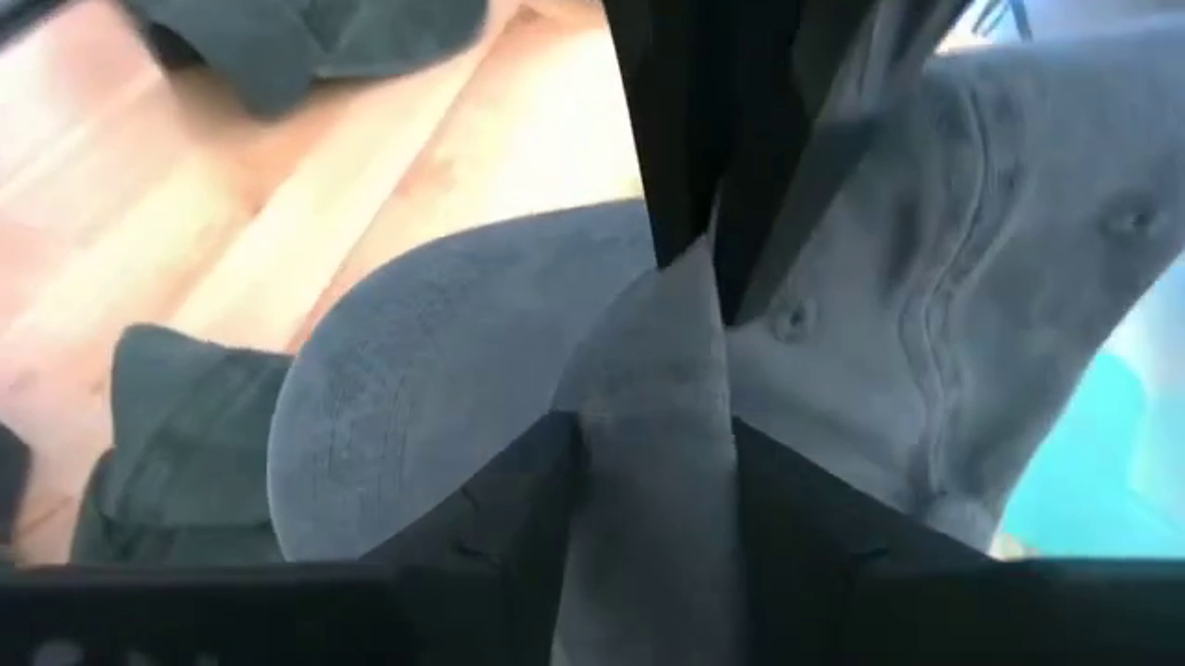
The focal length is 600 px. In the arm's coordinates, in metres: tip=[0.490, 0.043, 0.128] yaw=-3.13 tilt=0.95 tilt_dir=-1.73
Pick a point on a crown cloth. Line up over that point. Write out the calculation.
Crown cloth: at (652, 352)
Spot straight below the gripper: (647, 438)
Error right in the image: about -0.007 m
Error up in the image: about 0.004 m
Image right, in the arm's axes = (cos(yaw), sin(yaw)) = (cos(-3.13), sin(-3.13)) = (-1.000, -0.012)
Image up, in the arm's axes = (-sin(yaw), cos(yaw)) = (0.012, -1.000)
Move = error right * image right + error up * image up = -0.007 * (-1.000, -0.012) + 0.004 * (0.012, -1.000) = (0.007, -0.004) m
New position = tip + move = (0.490, 0.043) + (0.007, -0.004) = (0.497, 0.039) m
Distance to move = sqrt(0.007^2 + (-0.004)^2) = 0.008 m
Lined up already (within 0.02 m)? 0.008 < 0.02, so yes
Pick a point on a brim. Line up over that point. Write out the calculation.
Brim: at (426, 352)
Spot straight below the gripper: (647, 438)
Error right in the image: about -0.043 m
Error up in the image: about 0.019 m
Image right, in the arm's axes = (cos(yaw), sin(yaw)) = (cos(-3.13), sin(-3.13)) = (-1.000, -0.012)
Image up, in the arm's axes = (-sin(yaw), cos(yaw)) = (0.012, -1.000)
Move = error right * image right + error up * image up = -0.043 * (-1.000, -0.012) + 0.019 * (0.012, -1.000) = (0.043, -0.018) m
New position = tip + move = (0.490, 0.043) + (0.043, -0.018) = (0.533, 0.025) m
Distance to move = sqrt(0.043^2 + (-0.018)^2) = 0.047 m
Lined up already (within 0.02 m)? 0.047 >= 0.02, so no
